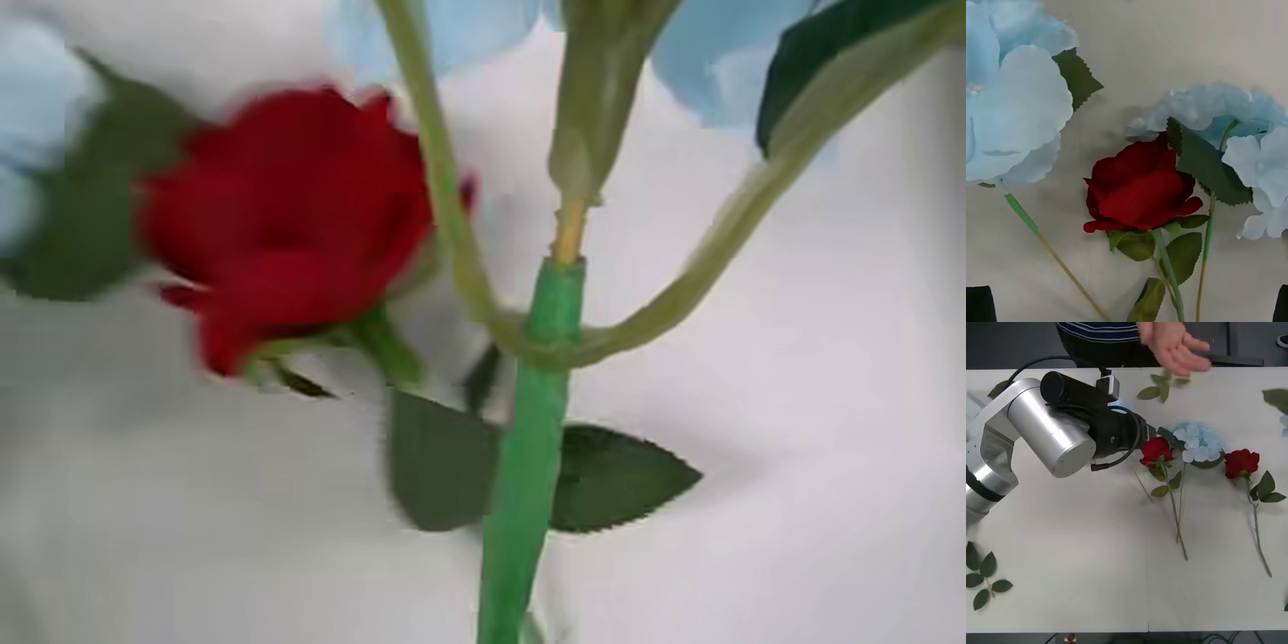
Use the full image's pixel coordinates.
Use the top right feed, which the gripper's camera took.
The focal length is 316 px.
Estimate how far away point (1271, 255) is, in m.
0.353
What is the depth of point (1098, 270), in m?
0.262
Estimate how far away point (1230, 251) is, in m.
0.327
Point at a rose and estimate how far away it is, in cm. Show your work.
Location: (1138, 183)
Edges: (1121, 152), (1148, 230)
Apparent size = √((1148 − 1121)² + (230 − 152)²) = 83 px
True size ≈ 5.9 cm
Distance = focal length × true size ÷ apparent size = 316 × 5.9 ÷ 83 = 22.5 cm
